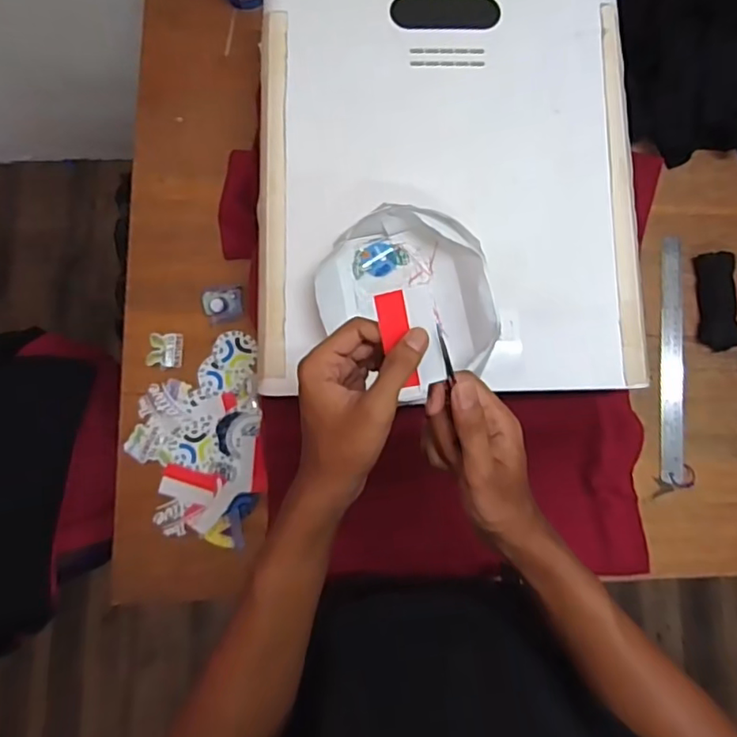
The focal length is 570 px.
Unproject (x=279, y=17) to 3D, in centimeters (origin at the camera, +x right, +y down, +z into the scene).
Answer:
(-9.8, -38.6, 59.6)

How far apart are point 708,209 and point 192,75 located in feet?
2.420

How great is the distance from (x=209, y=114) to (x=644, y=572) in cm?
82.0

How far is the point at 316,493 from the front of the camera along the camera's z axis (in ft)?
1.270

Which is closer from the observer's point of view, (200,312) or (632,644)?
(632,644)

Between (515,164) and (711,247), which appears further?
(711,247)

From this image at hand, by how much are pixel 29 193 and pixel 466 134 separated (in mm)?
1420

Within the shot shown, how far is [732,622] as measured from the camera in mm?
1465

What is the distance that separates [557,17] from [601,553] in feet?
2.082

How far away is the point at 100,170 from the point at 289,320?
50.28 inches

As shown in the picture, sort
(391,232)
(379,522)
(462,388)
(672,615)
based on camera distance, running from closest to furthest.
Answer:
(462,388) → (391,232) → (379,522) → (672,615)

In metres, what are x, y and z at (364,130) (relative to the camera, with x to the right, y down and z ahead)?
(-0.003, -0.254, 0.585)

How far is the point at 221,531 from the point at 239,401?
15.5cm

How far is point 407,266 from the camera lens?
577 millimetres

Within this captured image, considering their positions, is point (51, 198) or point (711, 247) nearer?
point (711, 247)

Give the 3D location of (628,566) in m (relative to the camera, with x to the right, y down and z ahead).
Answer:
(0.317, 0.239, 0.702)

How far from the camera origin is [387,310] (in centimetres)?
38.8

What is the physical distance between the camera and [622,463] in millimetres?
686

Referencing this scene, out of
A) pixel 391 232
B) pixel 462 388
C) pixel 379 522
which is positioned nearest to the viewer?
pixel 462 388

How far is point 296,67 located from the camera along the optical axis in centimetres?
58.8

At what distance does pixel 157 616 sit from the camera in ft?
4.692

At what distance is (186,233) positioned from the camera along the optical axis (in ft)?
2.438

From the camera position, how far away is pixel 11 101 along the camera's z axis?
1412mm
